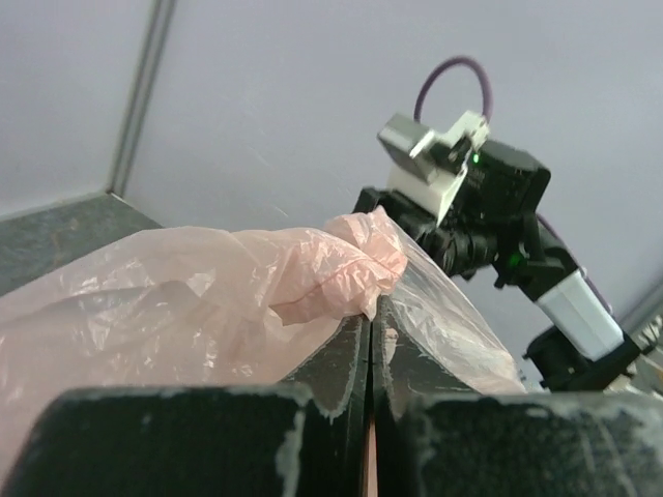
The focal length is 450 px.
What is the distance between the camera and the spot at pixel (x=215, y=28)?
0.845 m
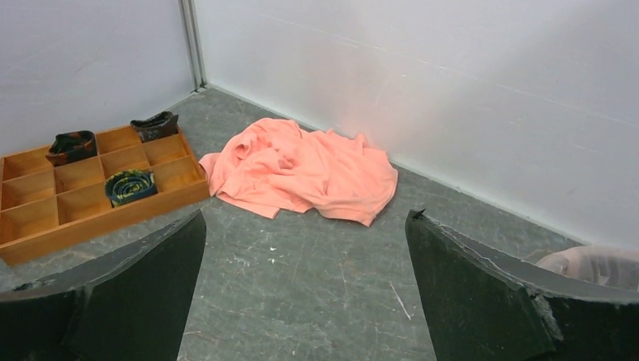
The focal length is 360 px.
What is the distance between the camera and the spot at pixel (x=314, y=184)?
0.714 m
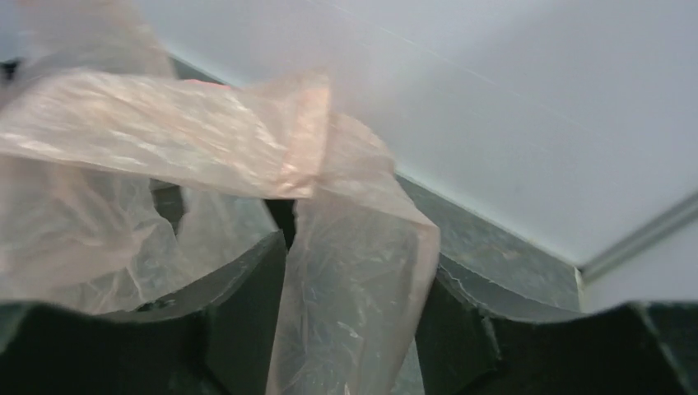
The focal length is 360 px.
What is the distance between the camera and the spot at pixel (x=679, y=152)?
0.525 m
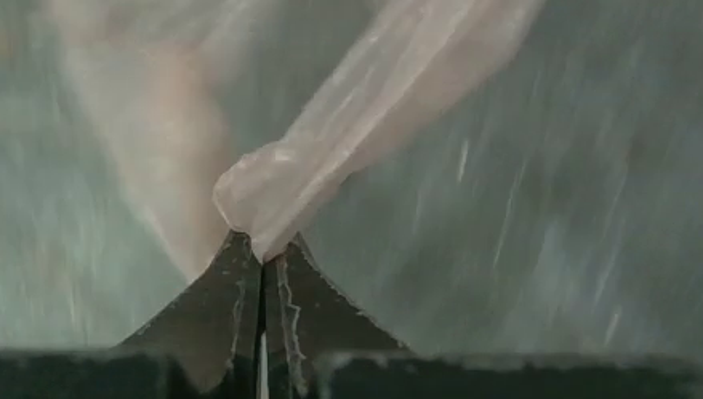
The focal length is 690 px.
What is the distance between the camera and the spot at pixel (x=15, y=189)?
0.245 m
